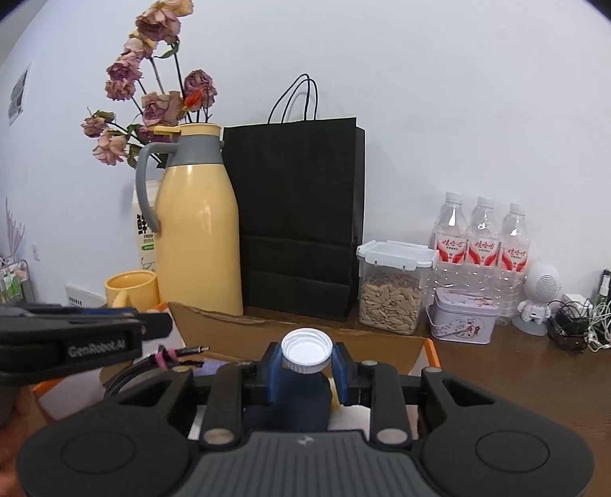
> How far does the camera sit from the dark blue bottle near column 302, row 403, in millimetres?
It's roughly 190 millimetres from the lens.
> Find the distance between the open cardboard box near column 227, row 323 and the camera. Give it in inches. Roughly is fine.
Close to 13 inches.
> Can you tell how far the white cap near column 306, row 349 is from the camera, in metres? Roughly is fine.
Looks like 0.14 metres.
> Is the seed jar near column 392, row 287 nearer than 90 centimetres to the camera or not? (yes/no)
Yes.
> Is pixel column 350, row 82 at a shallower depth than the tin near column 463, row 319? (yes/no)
No.
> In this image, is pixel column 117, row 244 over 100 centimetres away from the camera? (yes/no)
No.
